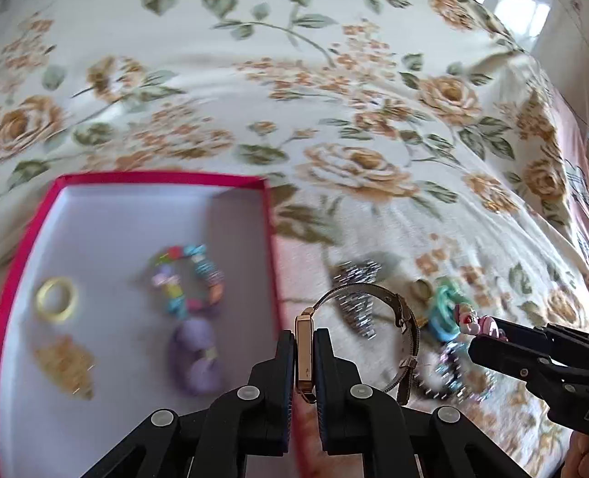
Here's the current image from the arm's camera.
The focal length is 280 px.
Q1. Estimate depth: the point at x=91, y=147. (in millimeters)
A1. 292 mm

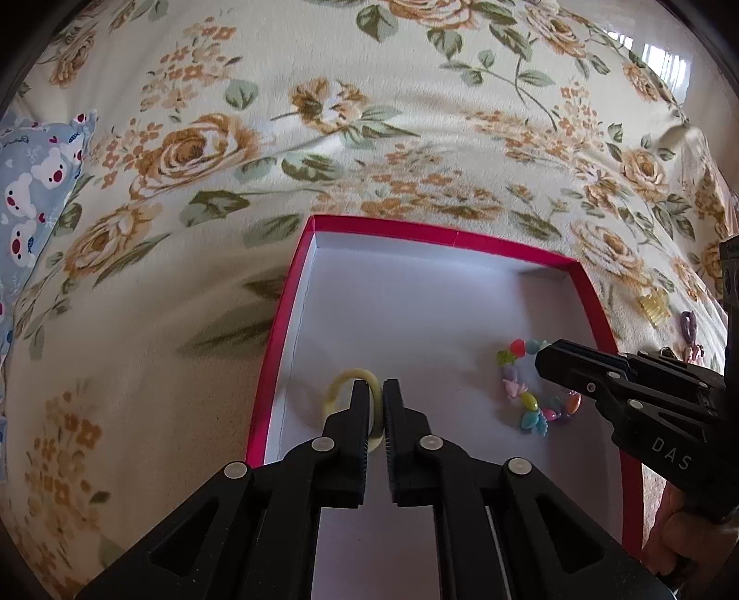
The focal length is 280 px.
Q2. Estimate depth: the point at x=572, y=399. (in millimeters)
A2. 137 mm

